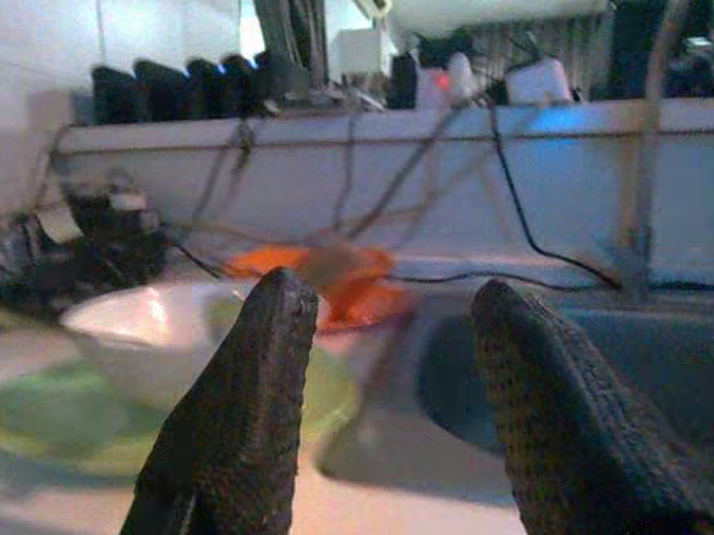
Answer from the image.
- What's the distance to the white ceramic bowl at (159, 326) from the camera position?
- The camera is 331 millimetres from the white ceramic bowl at (159, 326).
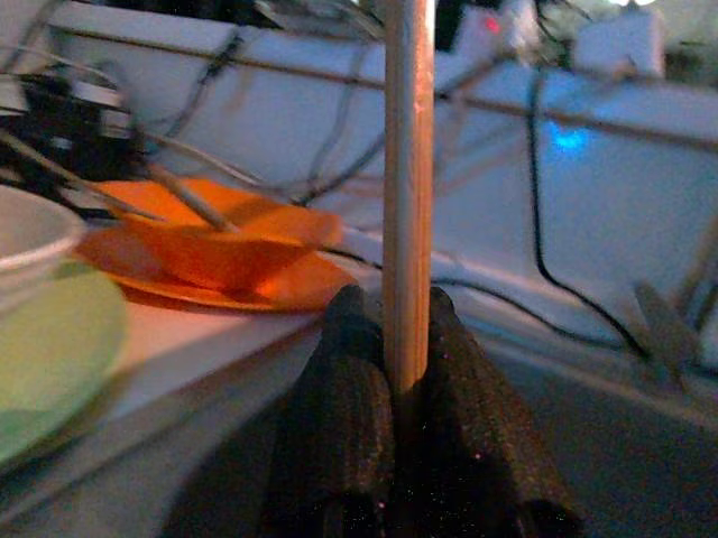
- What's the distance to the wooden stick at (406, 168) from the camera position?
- The camera is 67 millimetres from the wooden stick at (406, 168).
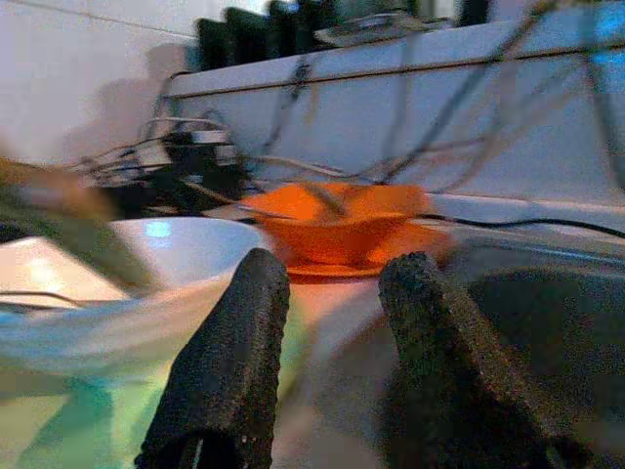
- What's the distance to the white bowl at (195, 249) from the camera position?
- The camera is 265 millimetres from the white bowl at (195, 249).
